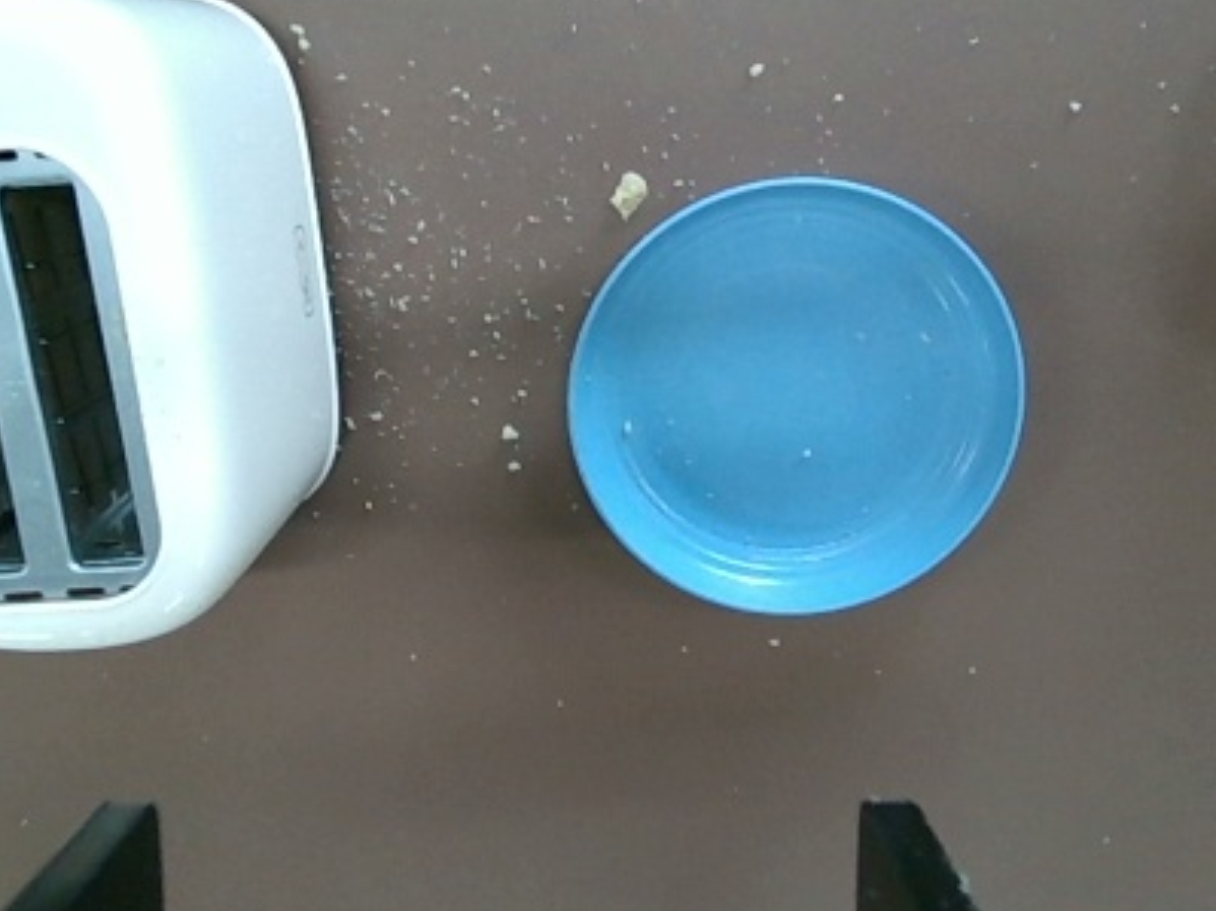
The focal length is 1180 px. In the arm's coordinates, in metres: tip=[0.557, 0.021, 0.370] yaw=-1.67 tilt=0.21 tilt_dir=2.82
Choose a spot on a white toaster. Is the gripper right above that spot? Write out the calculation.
White toaster: at (47, 187)
Where the gripper would land: (601, 289)
Error right in the picture ≈ -0.173 m
Error up in the picture ≈ 0.062 m
Picture right, in the arm's axes = (cos(yaw), sin(yaw)) = (cos(-1.67), sin(-1.67)) = (-0.099, -0.995)
Picture up, in the arm's axes = (-sin(yaw), cos(yaw)) = (0.995, -0.099)
Move = error right × picture right + error up × picture up = -0.173 × (-0.099, -0.995) + 0.062 × (0.995, -0.099) = (0.079, 0.166) m
New position = tip + move = (0.557, 0.021) + (0.079, 0.166) = (0.636, 0.187) m
Distance to move = √(0.079² + 0.166²) = 0.184 m
Lined up (within 0.02 m)? 0.184 ≥ 0.02, so no
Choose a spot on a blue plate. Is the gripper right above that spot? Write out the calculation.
Blue plate: at (800, 370)
Where the gripper would land: (601, 289)
Error right in the picture ≈ 0.088 m
Error up in the picture ≈ -0.043 m
Picture right, in the arm's axes = (cos(yaw), sin(yaw)) = (cos(-1.67), sin(-1.67)) = (-0.099, -0.995)
Picture up, in the arm's axes = (-sin(yaw), cos(yaw)) = (0.995, -0.099)
Move = error right × picture right + error up × picture up = 0.088 × (-0.099, -0.995) + (-0.043) × (0.995, -0.099) = (-0.051, -0.083) m
New position = tip + move = (0.557, 0.021) + (-0.051, -0.083) = (0.506, -0.062) m
Distance to move = √((-0.051)² + (-0.083)²) = 0.097 m
Lined up (within 0.02 m)? 0.097 ≥ 0.02, so no
